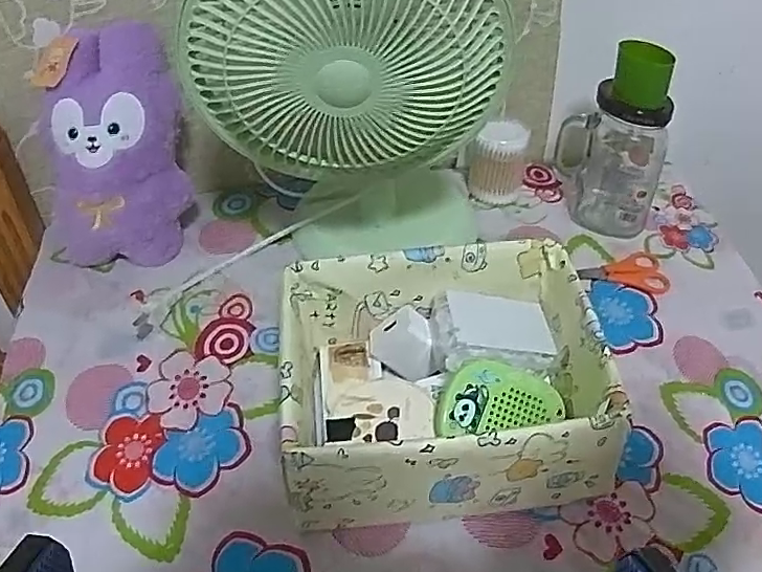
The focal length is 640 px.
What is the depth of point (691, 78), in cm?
60.2
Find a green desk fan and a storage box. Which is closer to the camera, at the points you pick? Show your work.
Green desk fan: at (343, 35), depth ~ 34.2 cm
Storage box: at (332, 300), depth ~ 45.1 cm
Compare the depths: 34.2 < 45.1
Closer to the camera: green desk fan
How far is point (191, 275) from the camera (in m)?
0.577
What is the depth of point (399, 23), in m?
0.332
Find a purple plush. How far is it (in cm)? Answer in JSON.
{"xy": [111, 115], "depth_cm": 50.3}
